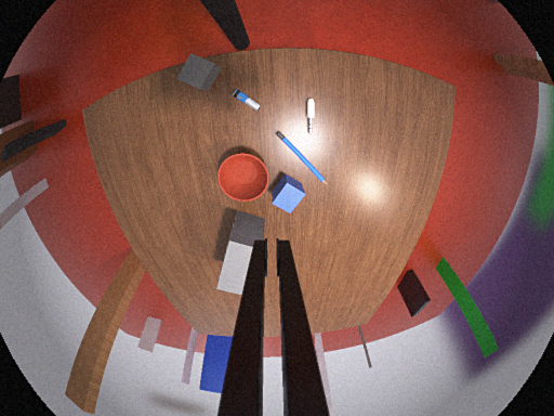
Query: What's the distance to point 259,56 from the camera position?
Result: Approximately 243 millimetres.
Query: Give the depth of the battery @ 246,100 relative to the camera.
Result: Approximately 272 millimetres.
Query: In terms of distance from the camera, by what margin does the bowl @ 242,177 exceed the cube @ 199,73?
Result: Approximately 140 millimetres.
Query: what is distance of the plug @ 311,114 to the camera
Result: Approximately 289 millimetres.
